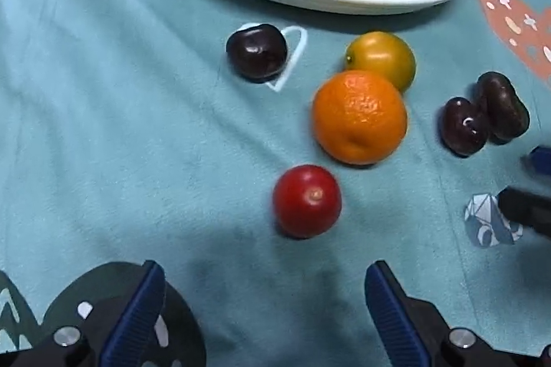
(1) Hmm, which would you say is smaller in real life, the orange @ (359, 116) or the tomato @ (306, 201)?
Solution: tomato
(2) can you tell me if the yellow fruit @ (382, 60) is down or up from the orange @ (359, 116) in the picture?
Solution: up
(3) Image-space vertical direction needed to move the tomato @ (306, 201) onto the orange @ (359, 116): up or down?
Solution: up
